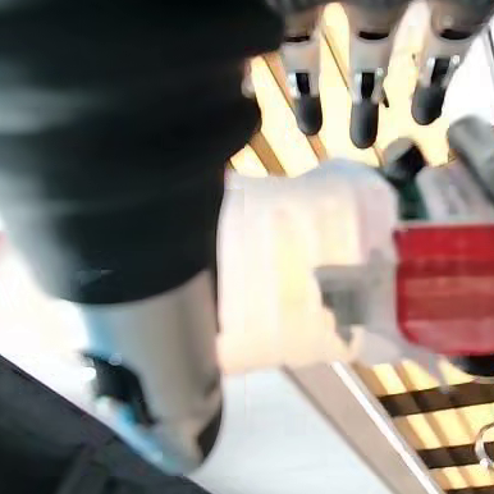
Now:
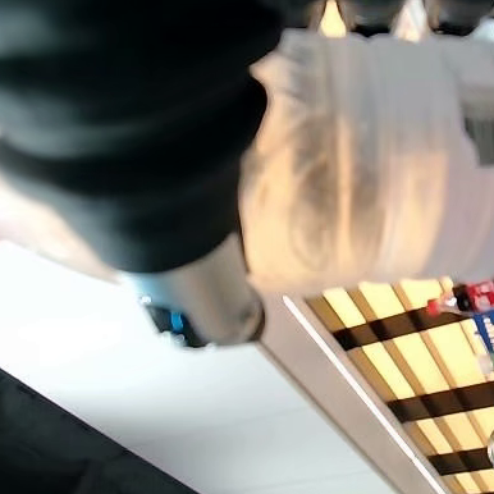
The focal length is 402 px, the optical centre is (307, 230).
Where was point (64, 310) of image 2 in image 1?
hidden
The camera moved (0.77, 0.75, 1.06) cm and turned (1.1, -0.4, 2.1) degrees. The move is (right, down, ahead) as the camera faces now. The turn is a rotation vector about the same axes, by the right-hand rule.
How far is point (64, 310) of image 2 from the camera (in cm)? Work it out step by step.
Same point in image 1: hidden, so can't triangulate
Estimated depth ≈ 81.5 cm
